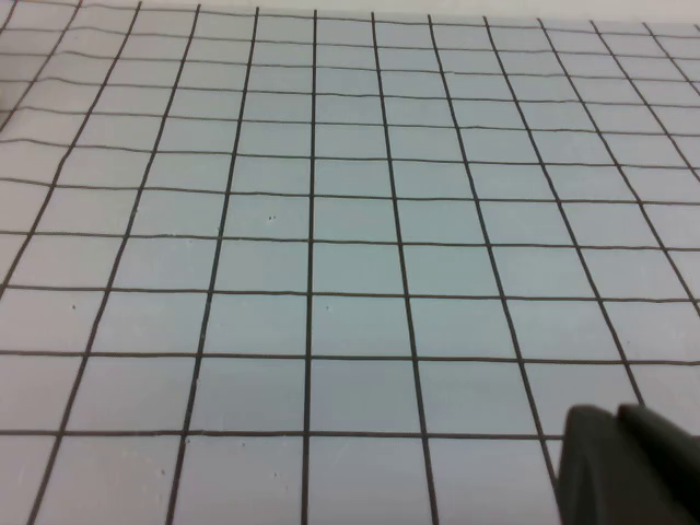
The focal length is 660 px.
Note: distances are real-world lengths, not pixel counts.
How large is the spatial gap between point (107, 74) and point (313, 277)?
0.826 feet

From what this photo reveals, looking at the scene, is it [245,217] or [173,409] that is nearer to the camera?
[173,409]

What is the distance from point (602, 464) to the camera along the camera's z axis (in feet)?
0.310

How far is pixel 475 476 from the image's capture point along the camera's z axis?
0.904 ft

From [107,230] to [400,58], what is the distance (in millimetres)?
288

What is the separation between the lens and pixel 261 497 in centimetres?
26.2

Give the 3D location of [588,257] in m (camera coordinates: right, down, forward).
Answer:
(0.137, -0.011, 0.380)

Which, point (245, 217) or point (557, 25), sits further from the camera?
point (557, 25)

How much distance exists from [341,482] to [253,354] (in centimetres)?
7.6

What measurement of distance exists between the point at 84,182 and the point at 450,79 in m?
0.284

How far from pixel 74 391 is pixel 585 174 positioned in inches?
13.15

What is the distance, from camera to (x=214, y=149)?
429 mm

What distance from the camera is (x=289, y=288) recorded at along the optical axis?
0.344 metres

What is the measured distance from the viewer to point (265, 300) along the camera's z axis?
13.28 inches

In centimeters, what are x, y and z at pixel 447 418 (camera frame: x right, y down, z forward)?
(4.4, 6.3, 29.5)

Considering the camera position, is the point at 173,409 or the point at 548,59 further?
the point at 548,59

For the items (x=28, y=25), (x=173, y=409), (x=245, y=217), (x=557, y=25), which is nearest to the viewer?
(x=173, y=409)

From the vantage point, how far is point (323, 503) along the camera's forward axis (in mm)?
262

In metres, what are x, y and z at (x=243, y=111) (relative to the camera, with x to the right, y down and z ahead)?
(-0.073, -0.116, 0.465)

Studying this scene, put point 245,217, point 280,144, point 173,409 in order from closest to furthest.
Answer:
point 173,409 → point 245,217 → point 280,144

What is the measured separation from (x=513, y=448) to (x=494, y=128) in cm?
26.0

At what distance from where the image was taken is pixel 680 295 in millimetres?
363

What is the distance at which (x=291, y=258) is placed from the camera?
0.360 meters
